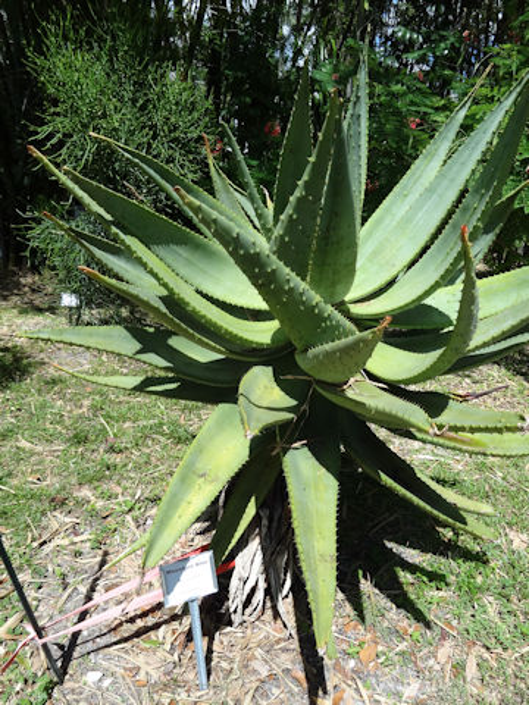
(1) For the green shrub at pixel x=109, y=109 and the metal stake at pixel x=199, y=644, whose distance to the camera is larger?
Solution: green shrub
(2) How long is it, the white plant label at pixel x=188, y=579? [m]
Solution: 0.13
